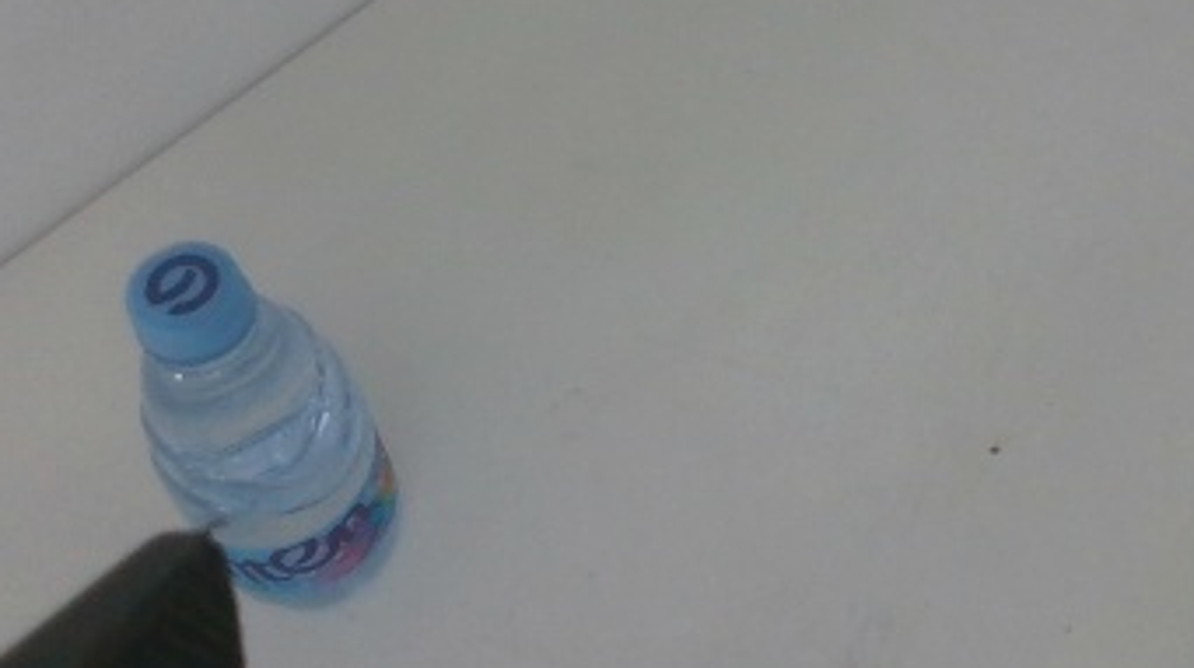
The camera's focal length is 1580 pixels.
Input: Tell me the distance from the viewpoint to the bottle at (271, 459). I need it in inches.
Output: 18.7 in
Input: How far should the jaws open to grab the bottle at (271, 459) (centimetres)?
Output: 6.2 cm
